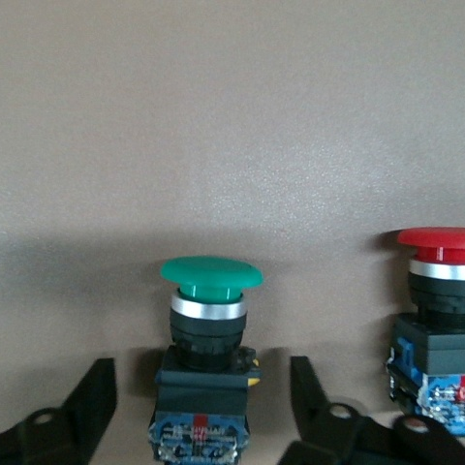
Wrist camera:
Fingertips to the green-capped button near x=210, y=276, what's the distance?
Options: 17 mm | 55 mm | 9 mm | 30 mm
55 mm
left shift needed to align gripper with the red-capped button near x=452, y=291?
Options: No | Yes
No
